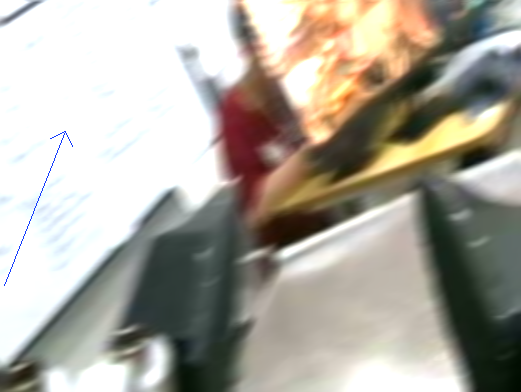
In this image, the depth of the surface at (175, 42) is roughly 8.2ft.
